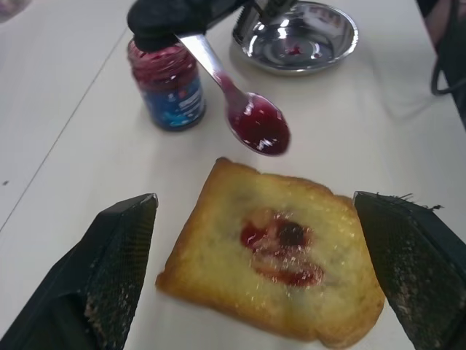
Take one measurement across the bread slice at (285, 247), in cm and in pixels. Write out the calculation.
Real size ≈ 10.7 cm
Endpoints: (257, 326), (310, 181)
Size in the image = √((310 - 257)² + (326 - 181)²) = 154 px
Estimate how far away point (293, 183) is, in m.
0.217
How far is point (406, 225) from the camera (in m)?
0.073
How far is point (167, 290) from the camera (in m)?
0.189
